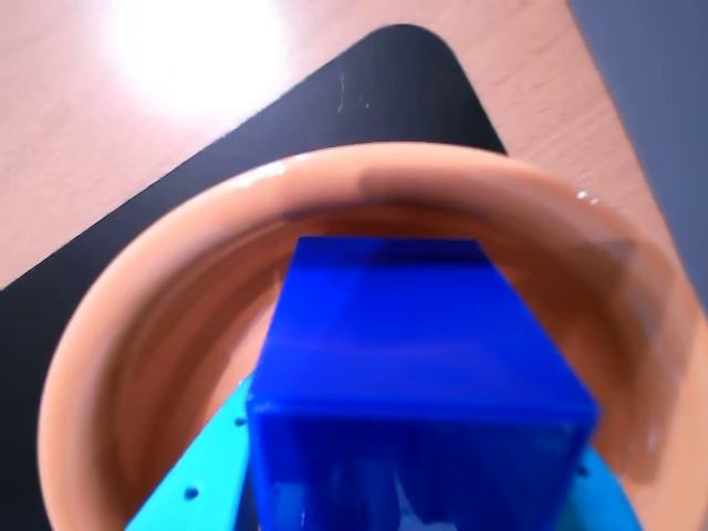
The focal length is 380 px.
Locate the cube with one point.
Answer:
[409,331]

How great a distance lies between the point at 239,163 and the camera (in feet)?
0.20

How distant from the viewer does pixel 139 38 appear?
0.194 feet

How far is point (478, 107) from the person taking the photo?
0.181 ft

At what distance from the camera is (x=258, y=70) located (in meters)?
0.06
